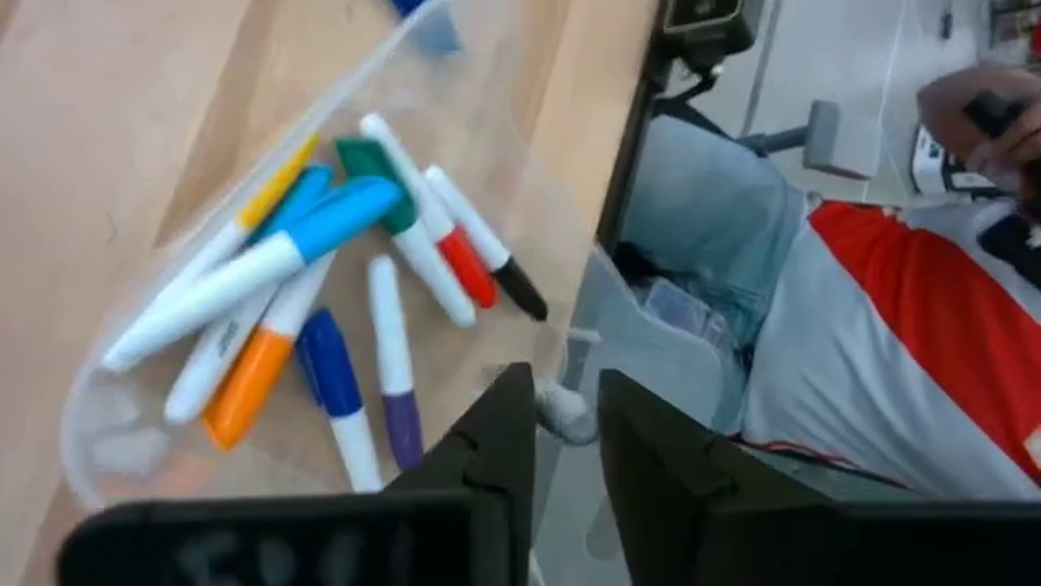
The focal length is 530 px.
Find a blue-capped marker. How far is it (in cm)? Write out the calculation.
Pixel: (348, 210)
Edge pixels: (120, 360), (389, 182)
Apparent size = sqrt((389 - 120)**2 + (360 - 182)**2) = 323 px
True size ~ 9.0 cm
Depth = focal length * true size / apparent size = 530 * 9.0 / 323 = 14.8 cm
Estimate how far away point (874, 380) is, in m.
0.587
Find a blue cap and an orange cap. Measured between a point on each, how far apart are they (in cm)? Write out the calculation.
Blue cap: pixel (322, 357), depth ~ 17.5 cm
Orange cap: pixel (244, 391), depth ~ 15.7 cm
Gap across the image ~ 1.8 cm
Depth gap = 17.5 - 15.7 = 1.8 cm
Straight-line distance = sqrt(gap across the image**2 + depth gap**2) = sqrt(1.8**2 + 1.8**2) = 2.5 cm
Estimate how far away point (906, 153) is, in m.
3.411
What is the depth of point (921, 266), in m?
0.604
